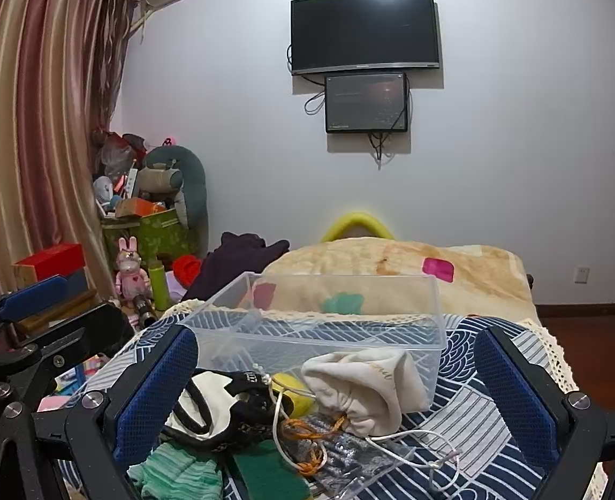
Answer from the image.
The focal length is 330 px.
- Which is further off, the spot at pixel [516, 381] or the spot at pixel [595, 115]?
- The spot at pixel [595, 115].
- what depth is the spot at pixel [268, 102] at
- About 1.66 meters.
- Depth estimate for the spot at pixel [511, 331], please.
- About 0.33 meters.
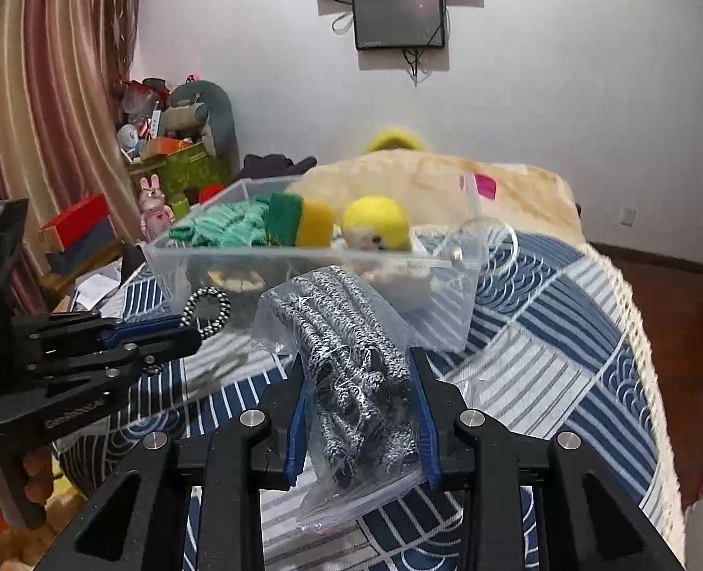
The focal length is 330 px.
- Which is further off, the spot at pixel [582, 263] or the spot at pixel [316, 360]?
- The spot at pixel [582, 263].
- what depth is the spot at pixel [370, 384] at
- About 0.09 meters.
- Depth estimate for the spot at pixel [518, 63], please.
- About 1.05 meters.
